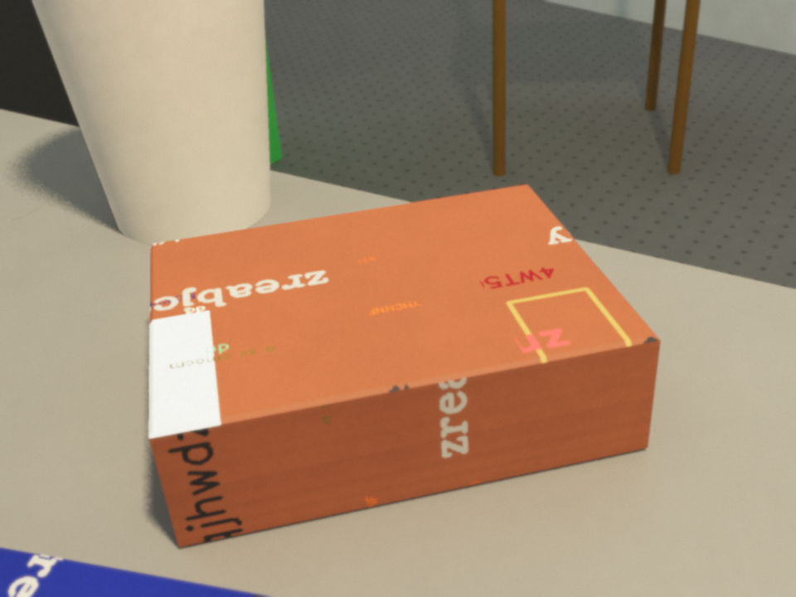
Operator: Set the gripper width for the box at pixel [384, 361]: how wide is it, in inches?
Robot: 3.7
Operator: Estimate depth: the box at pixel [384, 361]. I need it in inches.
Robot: 6.5
